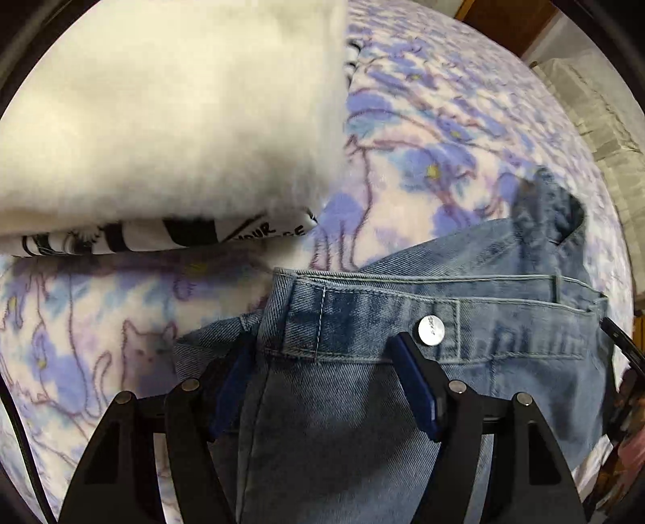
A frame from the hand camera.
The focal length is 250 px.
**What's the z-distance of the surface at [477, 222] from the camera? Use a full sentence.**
Measured from the camera, the surface at [477, 222] is 0.158 m away.

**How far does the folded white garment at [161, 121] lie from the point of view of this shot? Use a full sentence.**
From the lens, the folded white garment at [161, 121] is about 0.054 m away.

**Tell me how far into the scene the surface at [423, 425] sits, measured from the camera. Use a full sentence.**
In camera coordinates, the surface at [423, 425] has a depth of 0.069 m.

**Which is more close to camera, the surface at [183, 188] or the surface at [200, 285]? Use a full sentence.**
Between the surface at [183, 188] and the surface at [200, 285], the lens is nearest to the surface at [183, 188].

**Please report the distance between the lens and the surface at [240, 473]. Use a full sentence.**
In camera coordinates, the surface at [240, 473] has a depth of 0.094 m.

